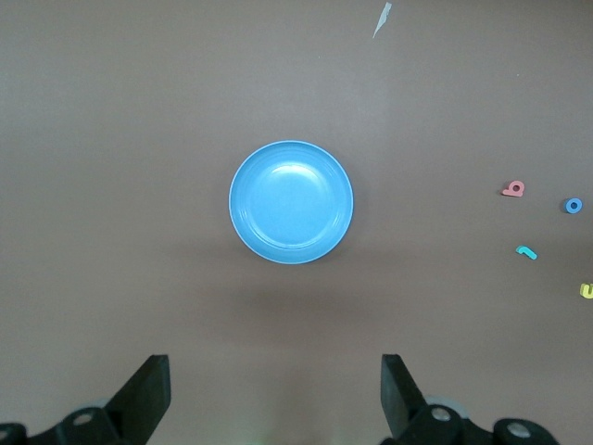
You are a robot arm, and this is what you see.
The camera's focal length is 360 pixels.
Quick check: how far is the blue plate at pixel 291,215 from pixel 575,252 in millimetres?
The distance is about 482 millimeters.
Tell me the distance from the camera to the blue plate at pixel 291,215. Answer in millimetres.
The blue plate at pixel 291,215 sits about 592 millimeters away.
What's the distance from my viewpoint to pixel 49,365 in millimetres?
658 millimeters.
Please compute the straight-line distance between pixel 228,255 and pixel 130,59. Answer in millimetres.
349 millimeters
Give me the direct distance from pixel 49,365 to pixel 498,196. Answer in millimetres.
I'd say 850 millimeters.
